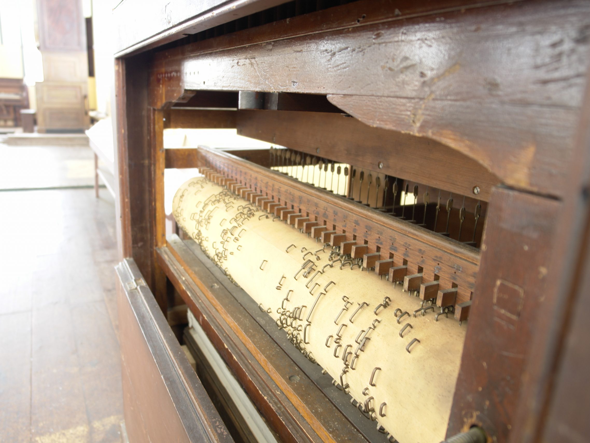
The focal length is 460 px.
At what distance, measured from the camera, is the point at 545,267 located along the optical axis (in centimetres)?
41

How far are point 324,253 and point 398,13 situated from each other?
703 millimetres

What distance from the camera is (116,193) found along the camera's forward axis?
90.0 inches

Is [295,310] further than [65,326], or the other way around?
[65,326]

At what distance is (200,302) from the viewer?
5.21 feet

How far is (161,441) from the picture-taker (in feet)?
4.45

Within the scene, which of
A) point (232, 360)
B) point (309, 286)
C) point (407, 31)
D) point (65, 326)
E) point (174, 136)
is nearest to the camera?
point (407, 31)

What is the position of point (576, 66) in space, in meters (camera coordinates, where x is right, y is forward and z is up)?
(0.22, 0.36, 0.12)

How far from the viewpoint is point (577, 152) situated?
0.99 feet

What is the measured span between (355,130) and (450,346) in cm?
89

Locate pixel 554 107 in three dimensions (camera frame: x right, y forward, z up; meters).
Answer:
(0.21, 0.38, 0.09)

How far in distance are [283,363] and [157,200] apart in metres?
1.28

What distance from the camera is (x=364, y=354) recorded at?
87cm

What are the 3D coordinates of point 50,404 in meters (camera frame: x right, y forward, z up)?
(-1.17, 2.14, -0.87)

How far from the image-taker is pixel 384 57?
60 centimetres

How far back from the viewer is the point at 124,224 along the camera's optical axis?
2.15 m

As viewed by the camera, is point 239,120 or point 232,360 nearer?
point 232,360

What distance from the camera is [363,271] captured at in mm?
1071

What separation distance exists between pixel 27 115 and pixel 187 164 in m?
10.3

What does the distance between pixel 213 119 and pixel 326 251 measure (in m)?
1.32

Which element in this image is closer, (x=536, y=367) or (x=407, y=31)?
(x=536, y=367)

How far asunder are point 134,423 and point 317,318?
1.16 meters

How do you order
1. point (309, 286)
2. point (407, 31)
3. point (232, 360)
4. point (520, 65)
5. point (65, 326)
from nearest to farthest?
point (520, 65)
point (407, 31)
point (309, 286)
point (232, 360)
point (65, 326)
